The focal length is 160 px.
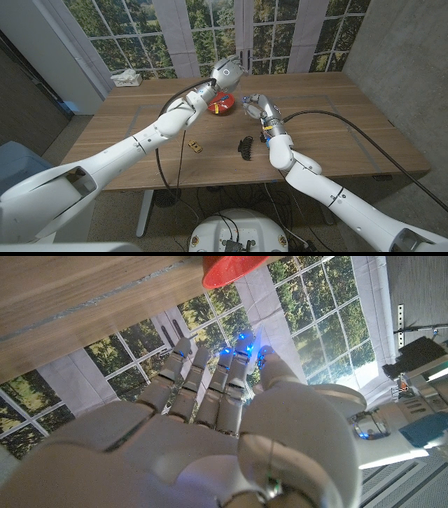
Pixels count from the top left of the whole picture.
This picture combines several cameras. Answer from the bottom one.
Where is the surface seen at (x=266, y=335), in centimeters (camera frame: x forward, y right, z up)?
(64.6, 16.3, 20.1)

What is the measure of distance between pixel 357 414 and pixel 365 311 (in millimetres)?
861

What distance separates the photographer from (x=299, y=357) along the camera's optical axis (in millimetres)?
699

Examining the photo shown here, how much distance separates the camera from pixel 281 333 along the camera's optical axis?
0.66m

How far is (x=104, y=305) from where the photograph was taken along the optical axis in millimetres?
318

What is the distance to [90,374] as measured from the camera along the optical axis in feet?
1.74

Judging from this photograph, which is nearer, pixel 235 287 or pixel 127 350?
pixel 127 350

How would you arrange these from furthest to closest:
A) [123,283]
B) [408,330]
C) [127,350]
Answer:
[408,330], [127,350], [123,283]

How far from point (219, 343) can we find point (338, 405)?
0.51 m

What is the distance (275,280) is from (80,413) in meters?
0.85

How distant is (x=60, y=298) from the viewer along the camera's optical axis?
241 mm

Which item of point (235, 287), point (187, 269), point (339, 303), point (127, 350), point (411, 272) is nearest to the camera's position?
point (187, 269)

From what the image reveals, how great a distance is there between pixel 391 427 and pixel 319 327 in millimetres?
679

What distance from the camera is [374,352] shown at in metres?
0.79

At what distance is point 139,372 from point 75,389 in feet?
0.67

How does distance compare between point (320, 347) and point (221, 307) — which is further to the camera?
point (320, 347)

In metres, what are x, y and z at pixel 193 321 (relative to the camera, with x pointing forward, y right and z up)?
(0.574, -0.122, 0.224)

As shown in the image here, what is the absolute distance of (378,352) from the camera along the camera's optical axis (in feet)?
2.63

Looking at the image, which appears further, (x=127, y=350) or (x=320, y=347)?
(x=320, y=347)

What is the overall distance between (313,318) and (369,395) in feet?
1.71

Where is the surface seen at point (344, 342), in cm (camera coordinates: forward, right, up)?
(74.1, 55.7, 19.7)

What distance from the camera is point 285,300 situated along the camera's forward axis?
641 mm

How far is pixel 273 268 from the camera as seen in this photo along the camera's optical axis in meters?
0.61
